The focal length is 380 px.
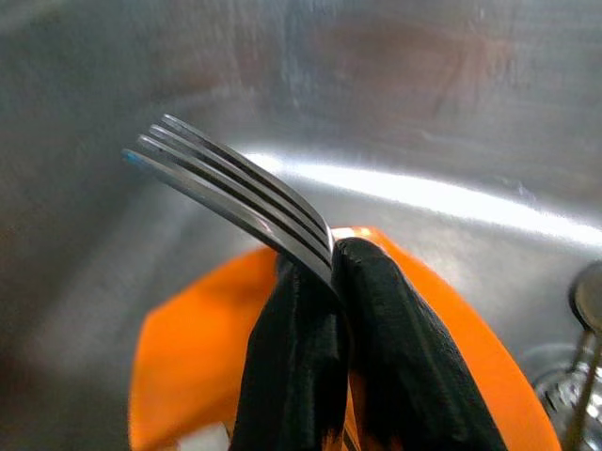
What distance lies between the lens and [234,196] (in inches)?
2.65

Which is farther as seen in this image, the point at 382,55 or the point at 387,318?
the point at 382,55

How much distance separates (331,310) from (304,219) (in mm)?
19

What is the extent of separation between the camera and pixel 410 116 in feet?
0.915

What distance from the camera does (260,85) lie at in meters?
0.289

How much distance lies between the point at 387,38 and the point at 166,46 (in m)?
0.148

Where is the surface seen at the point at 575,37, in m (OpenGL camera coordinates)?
(0.161, 0.105, -0.219)

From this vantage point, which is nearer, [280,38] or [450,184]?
[280,38]

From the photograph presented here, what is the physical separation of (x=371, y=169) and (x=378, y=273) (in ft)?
0.826

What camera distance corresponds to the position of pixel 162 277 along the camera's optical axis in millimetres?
282

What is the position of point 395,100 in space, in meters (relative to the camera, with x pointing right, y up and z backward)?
(0.071, 0.086, -0.273)

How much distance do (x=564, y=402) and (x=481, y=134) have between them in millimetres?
183

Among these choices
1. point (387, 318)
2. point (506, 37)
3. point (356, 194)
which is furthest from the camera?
point (356, 194)

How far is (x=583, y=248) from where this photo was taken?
28.7cm

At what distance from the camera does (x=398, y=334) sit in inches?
2.46

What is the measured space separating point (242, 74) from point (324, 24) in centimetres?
7.1

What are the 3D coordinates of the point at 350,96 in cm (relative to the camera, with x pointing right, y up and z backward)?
(3.9, 9.0, -28.0)

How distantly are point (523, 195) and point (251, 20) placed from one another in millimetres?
243

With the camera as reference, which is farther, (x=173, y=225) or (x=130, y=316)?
(x=173, y=225)

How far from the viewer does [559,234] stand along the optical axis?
0.293 metres

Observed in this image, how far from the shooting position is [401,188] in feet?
1.042

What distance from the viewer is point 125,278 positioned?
0.269 meters

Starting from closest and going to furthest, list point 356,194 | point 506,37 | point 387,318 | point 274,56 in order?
point 387,318, point 506,37, point 274,56, point 356,194
